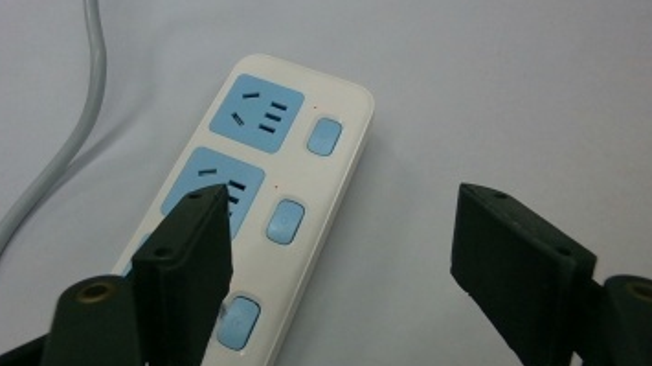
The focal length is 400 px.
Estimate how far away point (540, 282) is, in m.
0.073
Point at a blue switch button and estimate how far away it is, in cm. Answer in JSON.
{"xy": [289, 210], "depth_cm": 16.2}
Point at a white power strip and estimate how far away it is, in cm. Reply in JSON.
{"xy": [276, 144], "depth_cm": 17.3}
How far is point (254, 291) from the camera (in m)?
0.150
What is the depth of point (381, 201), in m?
0.193
